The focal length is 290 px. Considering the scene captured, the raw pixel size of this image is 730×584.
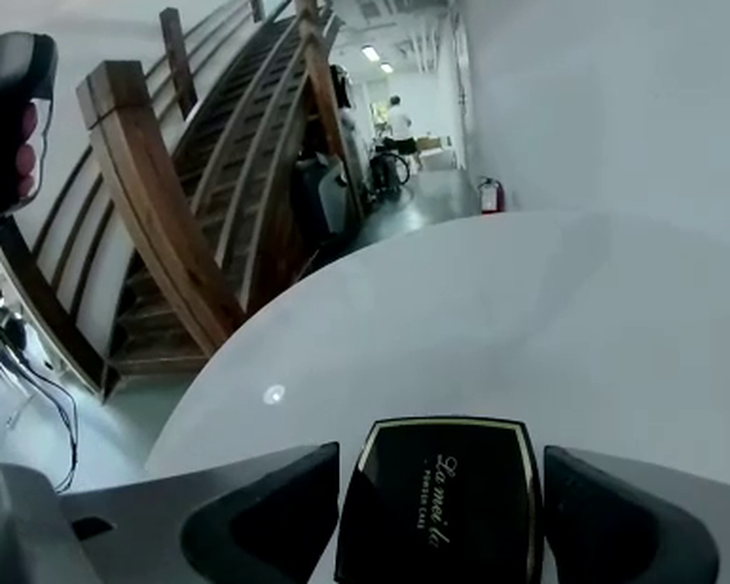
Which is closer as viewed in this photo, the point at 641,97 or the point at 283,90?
the point at 641,97

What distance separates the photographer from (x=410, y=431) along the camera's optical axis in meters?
0.097

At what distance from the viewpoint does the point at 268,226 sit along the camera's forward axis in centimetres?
165.1

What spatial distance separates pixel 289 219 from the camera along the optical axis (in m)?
1.888

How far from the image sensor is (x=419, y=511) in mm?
79

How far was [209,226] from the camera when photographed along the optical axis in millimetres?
1235

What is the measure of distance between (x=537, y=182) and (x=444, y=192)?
2315mm

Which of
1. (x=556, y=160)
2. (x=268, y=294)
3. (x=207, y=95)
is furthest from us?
(x=268, y=294)

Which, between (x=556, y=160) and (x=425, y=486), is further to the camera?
(x=556, y=160)

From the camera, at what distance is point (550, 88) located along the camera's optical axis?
0.681m

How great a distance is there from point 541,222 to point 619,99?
1.514 ft

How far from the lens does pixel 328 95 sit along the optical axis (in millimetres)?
2319

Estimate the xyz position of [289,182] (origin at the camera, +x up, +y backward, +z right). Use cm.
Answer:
(73.7, -193.6, -53.0)

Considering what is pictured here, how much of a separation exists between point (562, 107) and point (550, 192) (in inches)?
11.66

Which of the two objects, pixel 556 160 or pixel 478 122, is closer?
pixel 556 160

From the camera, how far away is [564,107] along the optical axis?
0.624m

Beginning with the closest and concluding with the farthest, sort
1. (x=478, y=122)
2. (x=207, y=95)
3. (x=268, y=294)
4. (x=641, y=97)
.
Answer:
(x=641, y=97)
(x=207, y=95)
(x=268, y=294)
(x=478, y=122)

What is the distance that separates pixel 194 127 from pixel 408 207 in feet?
7.383

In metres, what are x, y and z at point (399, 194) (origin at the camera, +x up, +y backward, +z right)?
(1.220, -3.481, 0.395)

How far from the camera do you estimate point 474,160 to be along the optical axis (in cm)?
259.0

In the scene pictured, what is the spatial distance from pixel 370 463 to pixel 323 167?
7.317ft

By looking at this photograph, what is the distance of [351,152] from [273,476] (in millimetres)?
3042

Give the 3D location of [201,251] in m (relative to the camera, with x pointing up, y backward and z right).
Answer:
(0.141, -0.959, -0.561)
